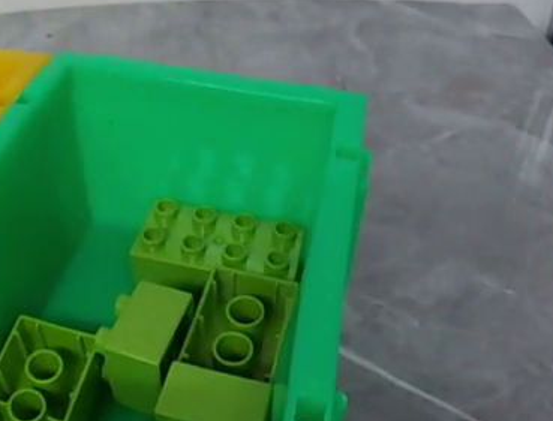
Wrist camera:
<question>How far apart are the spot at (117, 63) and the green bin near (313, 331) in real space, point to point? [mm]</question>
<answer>Close to 132 millimeters.</answer>
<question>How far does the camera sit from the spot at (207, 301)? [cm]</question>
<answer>It's about 21.4 centimeters away.</answer>
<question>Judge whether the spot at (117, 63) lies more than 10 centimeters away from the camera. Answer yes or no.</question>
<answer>Yes.</answer>
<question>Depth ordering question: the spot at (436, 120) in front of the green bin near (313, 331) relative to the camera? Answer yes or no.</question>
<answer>No.</answer>
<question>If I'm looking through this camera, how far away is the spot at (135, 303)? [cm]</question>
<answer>The depth is 19.8 centimeters.</answer>
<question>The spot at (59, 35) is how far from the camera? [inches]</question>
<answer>I'd estimate 15.7 inches.</answer>
